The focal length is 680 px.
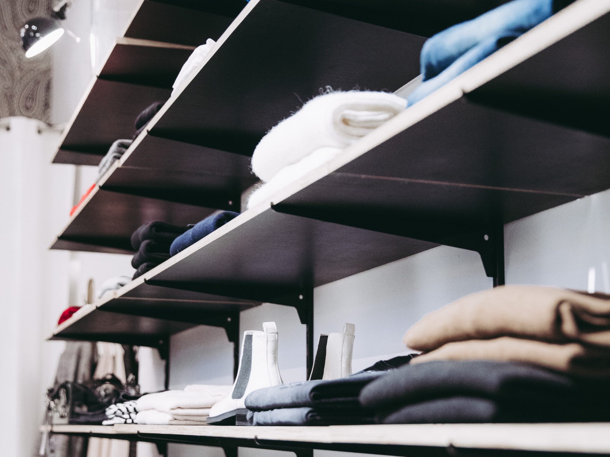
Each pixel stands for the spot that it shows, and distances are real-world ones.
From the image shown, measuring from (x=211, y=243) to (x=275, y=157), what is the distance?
25 centimetres

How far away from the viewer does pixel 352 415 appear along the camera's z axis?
0.85 metres

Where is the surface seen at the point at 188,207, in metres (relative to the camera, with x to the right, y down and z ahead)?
(-0.37, -0.07, 2.16)

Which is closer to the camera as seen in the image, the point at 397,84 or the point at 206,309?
the point at 397,84

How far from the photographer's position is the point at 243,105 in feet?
4.68

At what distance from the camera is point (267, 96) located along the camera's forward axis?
4.49ft

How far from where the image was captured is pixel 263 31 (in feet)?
3.63

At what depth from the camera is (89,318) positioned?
223 centimetres

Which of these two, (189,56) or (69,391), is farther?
(69,391)

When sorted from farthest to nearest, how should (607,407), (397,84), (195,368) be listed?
(195,368)
(397,84)
(607,407)

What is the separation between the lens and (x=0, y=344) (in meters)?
3.01

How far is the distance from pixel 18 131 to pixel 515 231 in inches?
111

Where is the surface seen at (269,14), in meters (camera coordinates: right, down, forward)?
(-0.05, -0.33, 1.05)

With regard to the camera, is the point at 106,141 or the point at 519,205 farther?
the point at 106,141

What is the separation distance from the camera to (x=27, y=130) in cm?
325

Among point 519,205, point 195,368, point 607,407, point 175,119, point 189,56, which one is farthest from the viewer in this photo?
point 195,368

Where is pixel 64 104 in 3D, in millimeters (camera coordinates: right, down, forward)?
(-1223, -632, 3462)

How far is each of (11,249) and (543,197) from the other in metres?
2.76

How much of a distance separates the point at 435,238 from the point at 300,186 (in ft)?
0.85

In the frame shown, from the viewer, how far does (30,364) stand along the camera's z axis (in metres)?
3.05

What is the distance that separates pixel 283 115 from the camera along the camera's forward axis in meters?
1.46

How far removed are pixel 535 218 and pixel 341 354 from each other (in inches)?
15.4

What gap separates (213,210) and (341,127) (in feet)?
4.46
